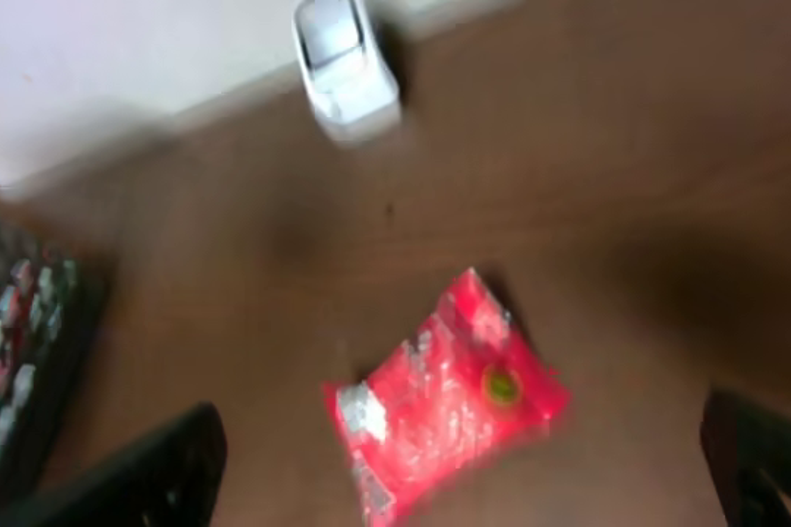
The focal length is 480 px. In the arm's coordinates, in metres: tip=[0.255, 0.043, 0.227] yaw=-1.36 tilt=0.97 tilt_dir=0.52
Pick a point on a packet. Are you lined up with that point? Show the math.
Packet: at (448, 387)
Spot straight below the gripper: (607, 482)
Error right in the image ≈ -0.086 m
Error up in the image ≈ 0.055 m
Image right, in the arm's axes = (cos(yaw), sin(yaw)) = (cos(-1.36), sin(-1.36)) = (0.209, -0.978)
Image up, in the arm's axes = (-sin(yaw), cos(yaw)) = (0.978, 0.209)
Move = error right · image right + error up · image up = -0.086 · (0.209, -0.978) + 0.055 · (0.978, 0.209) = (0.036, 0.096) m
Goal = tip + move = (0.255, 0.043) + (0.036, 0.096) = (0.291, 0.139) m
Length of the move = √(0.036² + 0.096²) = 0.103 m
Lined up (within 0.02 m)? 0.103 ≥ 0.02, so no
